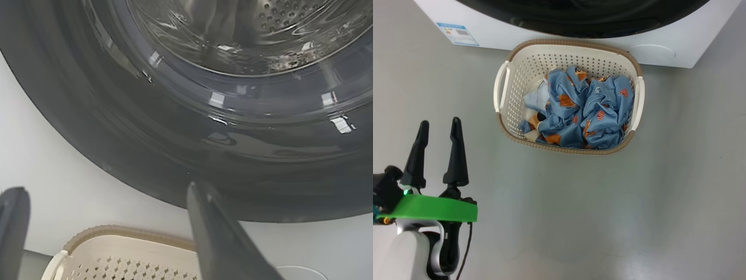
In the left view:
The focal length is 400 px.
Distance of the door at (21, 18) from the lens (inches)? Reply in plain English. The door at (21, 18) is at a depth of 11.7 in.
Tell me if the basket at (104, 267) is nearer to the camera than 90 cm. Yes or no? Yes.
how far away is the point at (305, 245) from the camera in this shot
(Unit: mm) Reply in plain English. The point at (305, 245) has a depth from the camera of 507 mm.
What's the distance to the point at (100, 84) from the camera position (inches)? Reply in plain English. The range from the camera to the point at (100, 84) is 13.6 in.
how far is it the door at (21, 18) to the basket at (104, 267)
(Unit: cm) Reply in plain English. Going straight from the door at (21, 18) to the basket at (104, 267) covers 31.8 cm.
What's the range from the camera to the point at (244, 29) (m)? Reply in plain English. The point at (244, 29) has a depth from the camera of 0.380 m.
